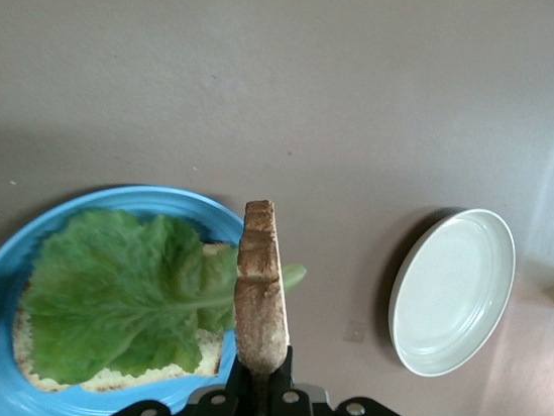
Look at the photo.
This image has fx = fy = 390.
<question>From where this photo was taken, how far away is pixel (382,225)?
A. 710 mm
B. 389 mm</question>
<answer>B.</answer>
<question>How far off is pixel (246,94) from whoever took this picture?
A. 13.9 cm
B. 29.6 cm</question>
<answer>B.</answer>
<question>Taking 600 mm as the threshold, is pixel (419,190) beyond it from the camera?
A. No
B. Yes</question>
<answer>A.</answer>
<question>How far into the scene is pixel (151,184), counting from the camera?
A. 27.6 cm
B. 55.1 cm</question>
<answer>A.</answer>
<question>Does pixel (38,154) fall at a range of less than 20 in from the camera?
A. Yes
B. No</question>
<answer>A.</answer>
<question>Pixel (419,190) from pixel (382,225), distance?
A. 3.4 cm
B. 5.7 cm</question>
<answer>B.</answer>
